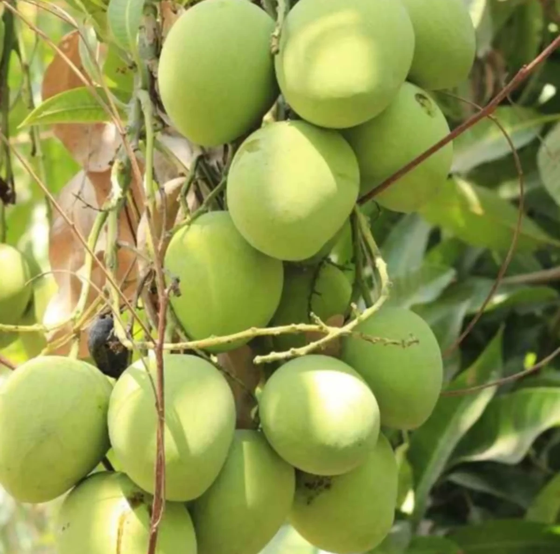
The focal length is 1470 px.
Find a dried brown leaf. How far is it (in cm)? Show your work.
Pixel: (78, 135)
Edges: (58, 44), (98, 170)
Apparent span = √((98 - 58)² + (170 - 44)²) = 132 px
Actual span ≈ 9.6 cm
Depth = focal length · actual span / apparent span = 1470 · 9.6 / 132 = 106.9 cm
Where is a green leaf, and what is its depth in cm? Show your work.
Pixel: (451, 422)
Edges: (415, 516), (502, 332)
Apparent span = √((502 - 415)² + (516 - 332)²) = 204 px
Actual span ≈ 16.6 cm
Depth = focal length · actual span / apparent span = 1470 · 16.6 / 204 = 119.6 cm
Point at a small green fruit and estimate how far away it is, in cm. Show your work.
Pixel: (182, 425)
Edges: (170, 354), (176, 500)
Apparent span = √((176 - 170)² + (500 - 354)²) = 146 px
Actual span ≈ 7.5 cm
Depth = focal length · actual span / apparent span = 1470 · 7.5 / 146 = 75.5 cm
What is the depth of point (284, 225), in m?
0.78
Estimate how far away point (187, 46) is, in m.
0.81
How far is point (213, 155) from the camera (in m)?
0.87
